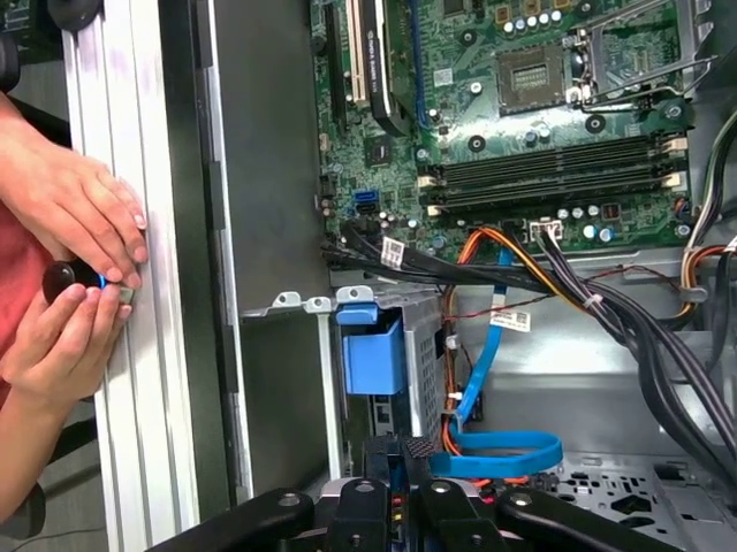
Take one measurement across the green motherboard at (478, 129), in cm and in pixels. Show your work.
Actual span: about 24.7 cm
Endpoints: (319, 129), (686, 129)
Span in the image = 686 - 319 = 367 px
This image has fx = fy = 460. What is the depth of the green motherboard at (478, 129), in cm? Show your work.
Distance = focal length * actual span / span in the image = 460 * 24.7 / 367 = 31.0 cm
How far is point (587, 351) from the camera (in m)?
0.315
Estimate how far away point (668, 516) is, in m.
0.249
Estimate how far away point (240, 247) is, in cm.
23.7
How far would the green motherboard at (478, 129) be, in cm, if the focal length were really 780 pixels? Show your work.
Distance = focal length * actual span / span in the image = 780 * 24.7 / 367 = 52.5 cm
